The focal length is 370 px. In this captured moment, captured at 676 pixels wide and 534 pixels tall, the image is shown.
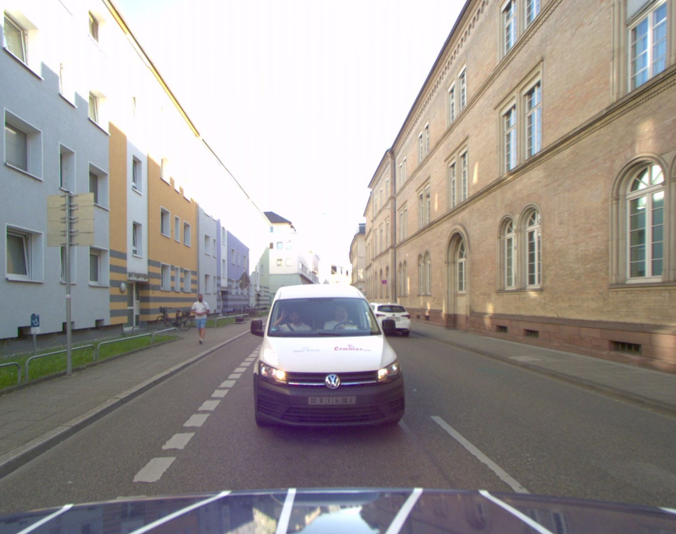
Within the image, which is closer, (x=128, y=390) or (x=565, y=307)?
(x=128, y=390)

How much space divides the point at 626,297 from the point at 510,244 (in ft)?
19.5

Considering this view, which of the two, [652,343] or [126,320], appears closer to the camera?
[652,343]

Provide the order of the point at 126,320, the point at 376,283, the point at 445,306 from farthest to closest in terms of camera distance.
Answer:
the point at 376,283 → the point at 445,306 → the point at 126,320

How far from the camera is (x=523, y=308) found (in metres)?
13.2

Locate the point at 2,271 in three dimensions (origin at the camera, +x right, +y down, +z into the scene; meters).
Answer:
(-7.96, 0.07, 7.92)

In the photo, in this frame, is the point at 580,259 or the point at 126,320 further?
the point at 126,320

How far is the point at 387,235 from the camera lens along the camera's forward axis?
34.9m

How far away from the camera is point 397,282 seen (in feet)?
104

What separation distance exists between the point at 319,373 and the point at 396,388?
85cm

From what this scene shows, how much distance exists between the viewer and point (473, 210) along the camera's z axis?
57.2ft

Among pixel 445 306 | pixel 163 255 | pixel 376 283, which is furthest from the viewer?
pixel 376 283

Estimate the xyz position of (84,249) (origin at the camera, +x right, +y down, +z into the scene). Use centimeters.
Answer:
(-479, -34, 653)

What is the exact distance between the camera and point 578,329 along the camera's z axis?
10.5 m

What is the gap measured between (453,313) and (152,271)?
49.3 ft

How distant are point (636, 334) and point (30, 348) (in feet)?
47.7

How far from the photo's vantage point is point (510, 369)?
9.73 metres

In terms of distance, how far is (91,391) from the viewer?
594cm

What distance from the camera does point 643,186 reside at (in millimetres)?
9291

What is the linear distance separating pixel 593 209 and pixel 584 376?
14.4 ft

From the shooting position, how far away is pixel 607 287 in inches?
385

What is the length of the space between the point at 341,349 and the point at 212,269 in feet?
76.8

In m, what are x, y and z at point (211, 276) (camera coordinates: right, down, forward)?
(-9.21, 0.70, 25.92)
